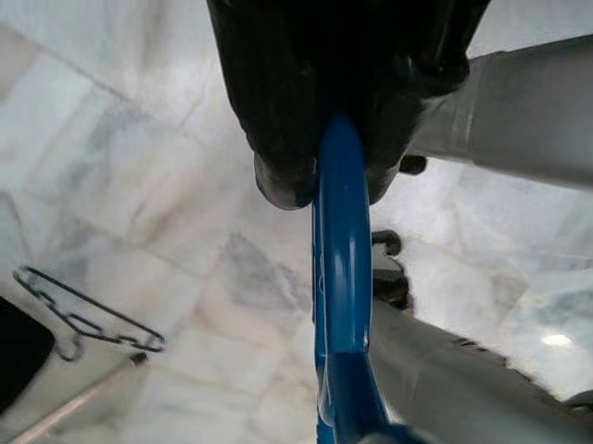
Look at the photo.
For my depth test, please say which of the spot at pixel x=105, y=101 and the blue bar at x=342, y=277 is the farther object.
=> The spot at pixel x=105, y=101
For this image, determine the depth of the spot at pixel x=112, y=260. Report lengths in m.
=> 0.836m
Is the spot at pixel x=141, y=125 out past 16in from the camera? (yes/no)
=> Yes
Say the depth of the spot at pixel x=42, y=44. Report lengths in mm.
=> 722mm
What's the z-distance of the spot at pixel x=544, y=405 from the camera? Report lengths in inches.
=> 9.3in
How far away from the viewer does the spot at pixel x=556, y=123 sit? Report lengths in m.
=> 0.203m
